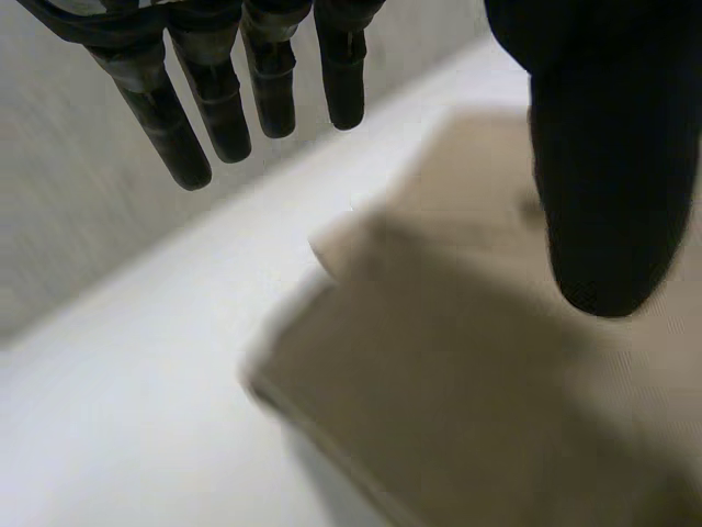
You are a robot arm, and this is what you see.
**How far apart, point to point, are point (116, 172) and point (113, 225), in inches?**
I get 2.9 inches.

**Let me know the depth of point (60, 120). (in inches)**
The camera is 21.2 inches from point (60, 120).

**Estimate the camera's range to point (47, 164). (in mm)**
Maybe 549 millimetres.

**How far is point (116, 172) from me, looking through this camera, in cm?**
It's roughly 58.5 centimetres from the lens.

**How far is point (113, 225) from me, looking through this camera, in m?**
It's roughly 0.604 metres from the lens.

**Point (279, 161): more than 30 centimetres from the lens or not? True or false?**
True

